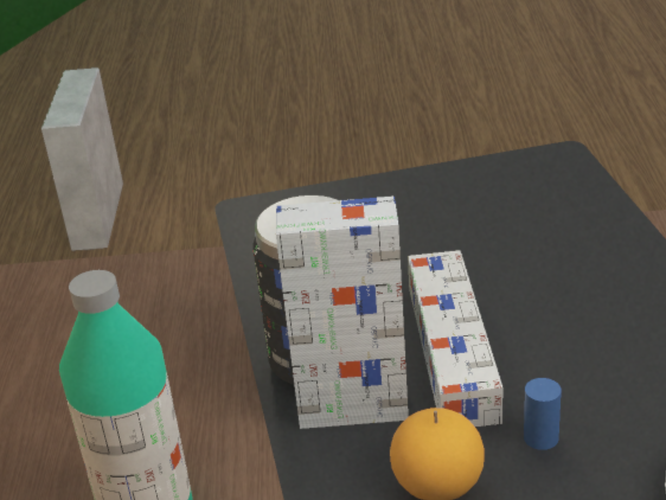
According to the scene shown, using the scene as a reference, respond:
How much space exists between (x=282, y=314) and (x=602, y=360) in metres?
0.272

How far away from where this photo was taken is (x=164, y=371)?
755 millimetres

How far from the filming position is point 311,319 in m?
0.828

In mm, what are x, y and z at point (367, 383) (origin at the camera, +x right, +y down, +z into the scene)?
(27, 104, 864)

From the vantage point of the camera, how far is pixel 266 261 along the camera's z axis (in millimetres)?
870

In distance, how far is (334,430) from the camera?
0.884 meters

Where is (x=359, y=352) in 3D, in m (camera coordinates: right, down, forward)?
(0.020, 0.078, 0.847)

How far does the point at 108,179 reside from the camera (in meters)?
2.866

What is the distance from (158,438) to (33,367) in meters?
0.265

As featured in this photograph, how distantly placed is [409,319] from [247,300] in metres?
0.156

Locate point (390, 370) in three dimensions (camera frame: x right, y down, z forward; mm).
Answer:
(44, 93, 857)

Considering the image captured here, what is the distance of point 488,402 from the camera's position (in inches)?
33.90

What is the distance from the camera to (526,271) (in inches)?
41.11

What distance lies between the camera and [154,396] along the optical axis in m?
0.744

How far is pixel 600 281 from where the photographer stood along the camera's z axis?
1.023m
